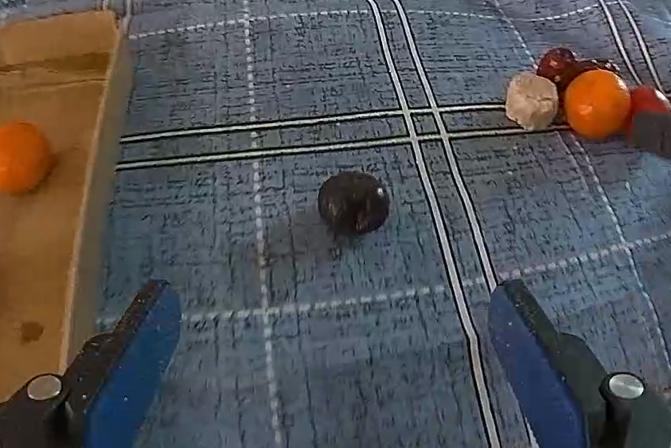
* **Euclidean the dark round fruit at (353, 198)–the small orange at (17, 159):** 141 millimetres
* **farther of the cardboard tray and the dark round fruit at (353, 198):** The cardboard tray
* **width of the dark round fruit at (353, 198) in scene:** 27 millimetres
